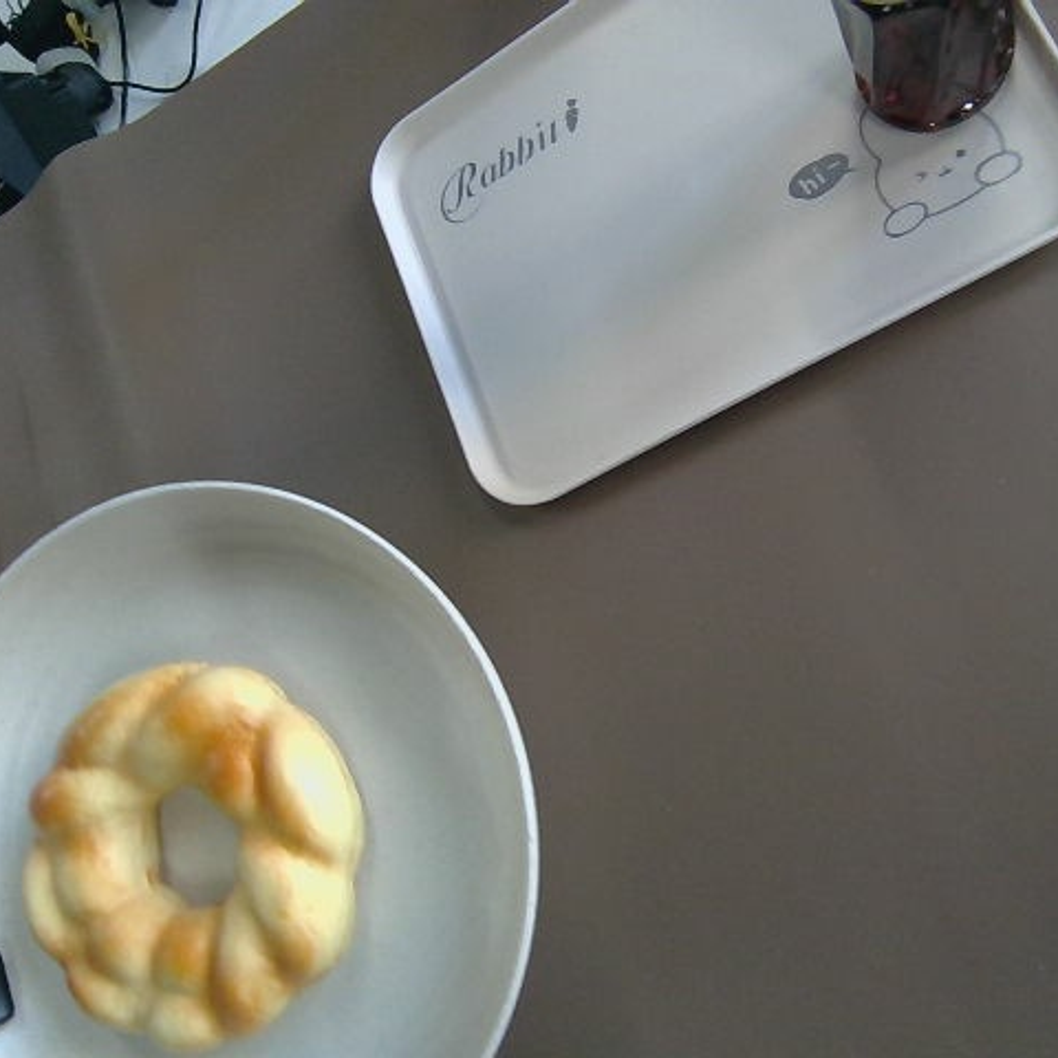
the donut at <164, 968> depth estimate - 25 centimetres
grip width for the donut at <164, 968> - 9 centimetres
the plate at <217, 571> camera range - 25 centimetres
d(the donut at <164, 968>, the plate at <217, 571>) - 10 centimetres
